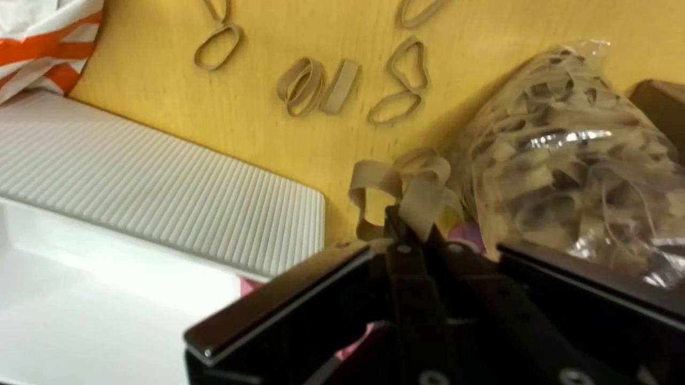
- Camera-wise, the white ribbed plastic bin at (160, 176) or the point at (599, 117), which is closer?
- The point at (599, 117)
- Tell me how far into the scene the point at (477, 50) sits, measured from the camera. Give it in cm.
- 35.0 centimetres
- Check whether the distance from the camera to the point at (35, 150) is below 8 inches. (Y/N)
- N
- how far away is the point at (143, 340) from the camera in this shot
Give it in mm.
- 509 millimetres
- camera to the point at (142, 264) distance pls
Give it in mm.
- 541 millimetres
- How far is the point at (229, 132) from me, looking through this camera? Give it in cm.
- 41.7 centimetres
